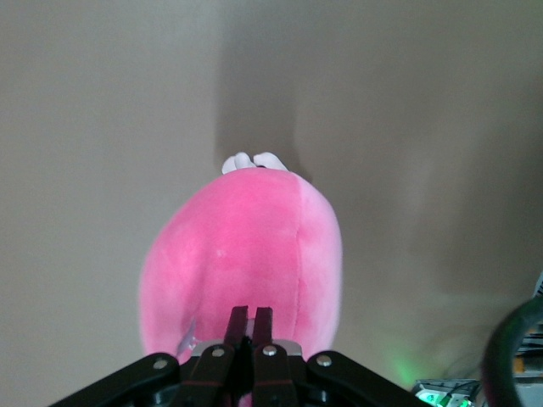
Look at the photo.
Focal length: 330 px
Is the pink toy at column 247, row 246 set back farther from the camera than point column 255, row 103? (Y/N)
N

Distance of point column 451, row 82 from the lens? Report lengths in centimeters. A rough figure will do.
52

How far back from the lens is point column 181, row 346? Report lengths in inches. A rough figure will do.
6

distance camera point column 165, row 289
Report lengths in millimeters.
166

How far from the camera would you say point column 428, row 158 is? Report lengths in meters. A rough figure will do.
0.56

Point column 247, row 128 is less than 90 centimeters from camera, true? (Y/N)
Y

